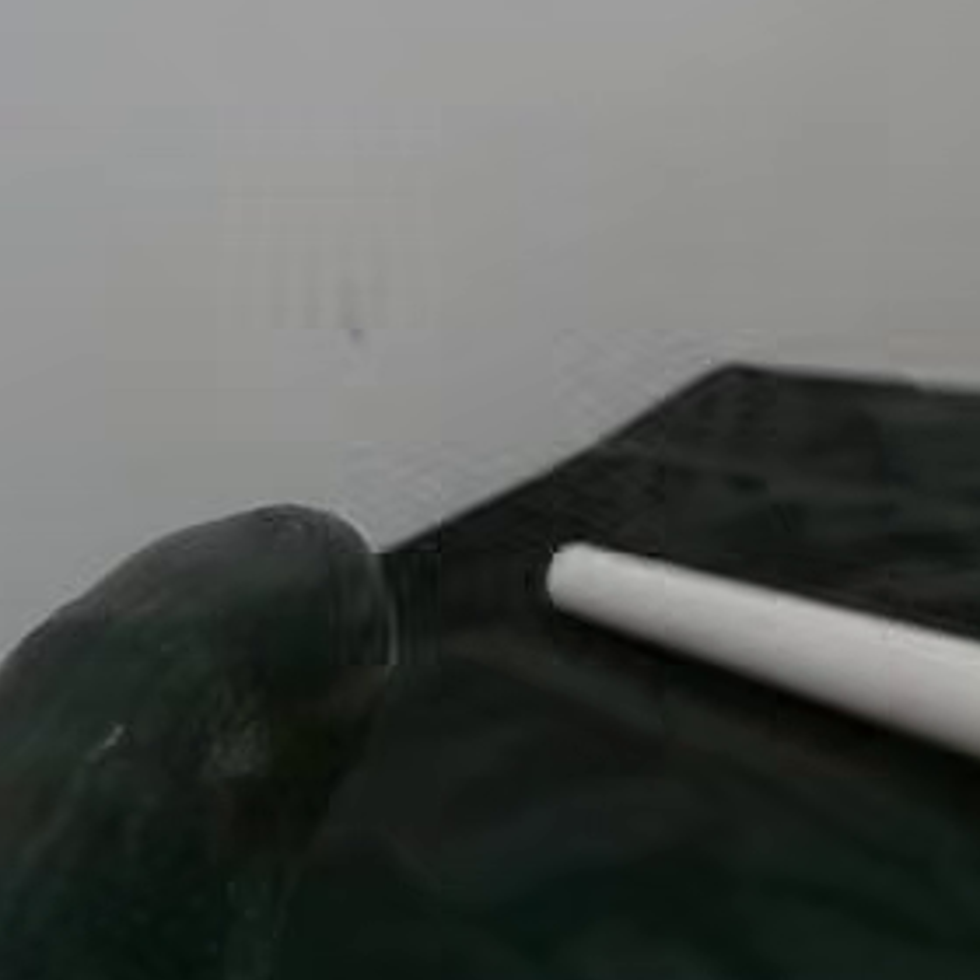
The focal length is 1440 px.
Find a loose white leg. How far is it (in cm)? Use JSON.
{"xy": [908, 677], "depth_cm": 48.2}
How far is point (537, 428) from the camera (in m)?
0.716
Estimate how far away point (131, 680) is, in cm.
7.1
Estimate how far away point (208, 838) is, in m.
0.071
